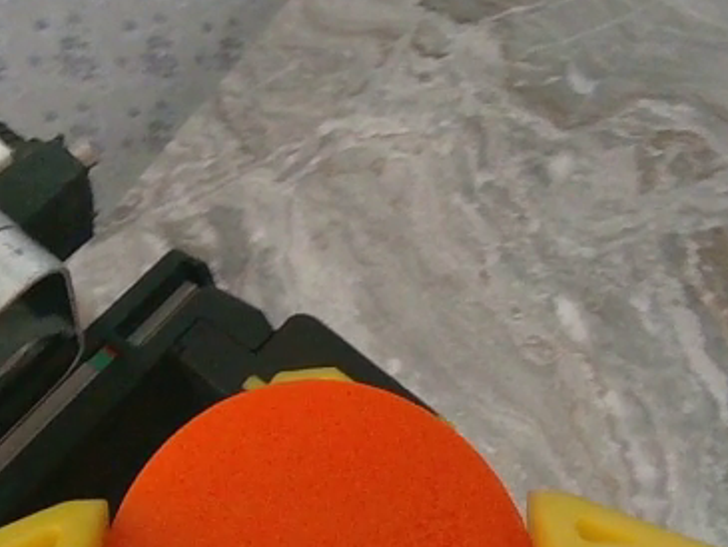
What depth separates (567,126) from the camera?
535 millimetres

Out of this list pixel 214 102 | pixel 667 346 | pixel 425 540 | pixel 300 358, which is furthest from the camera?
pixel 214 102

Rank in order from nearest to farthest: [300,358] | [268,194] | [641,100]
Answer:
[300,358]
[641,100]
[268,194]

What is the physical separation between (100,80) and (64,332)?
2.228 ft

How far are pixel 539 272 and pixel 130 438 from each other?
0.369 metres

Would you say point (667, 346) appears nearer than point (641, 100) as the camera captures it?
Yes

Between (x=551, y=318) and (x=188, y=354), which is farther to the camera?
(x=551, y=318)

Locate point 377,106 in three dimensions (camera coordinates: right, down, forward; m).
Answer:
(0.011, -0.135, 0.629)

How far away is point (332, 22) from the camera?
0.710 metres

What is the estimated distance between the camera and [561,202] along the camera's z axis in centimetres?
50.9

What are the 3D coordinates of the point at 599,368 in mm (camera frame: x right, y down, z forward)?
(131, 53, 447)

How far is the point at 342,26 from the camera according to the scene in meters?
0.700

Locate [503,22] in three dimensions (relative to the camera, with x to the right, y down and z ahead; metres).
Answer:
(0.108, -0.196, 0.610)

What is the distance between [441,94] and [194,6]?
312 millimetres

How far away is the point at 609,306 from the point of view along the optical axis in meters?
0.461

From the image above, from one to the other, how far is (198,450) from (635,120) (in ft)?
1.592

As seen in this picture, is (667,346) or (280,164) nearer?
(667,346)

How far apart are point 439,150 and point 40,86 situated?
38.5cm

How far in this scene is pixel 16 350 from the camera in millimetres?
110

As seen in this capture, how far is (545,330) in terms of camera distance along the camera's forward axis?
47.2cm

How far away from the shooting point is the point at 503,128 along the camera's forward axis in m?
0.559

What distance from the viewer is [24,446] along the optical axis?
14.8 centimetres

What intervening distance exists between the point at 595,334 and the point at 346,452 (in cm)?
39.7
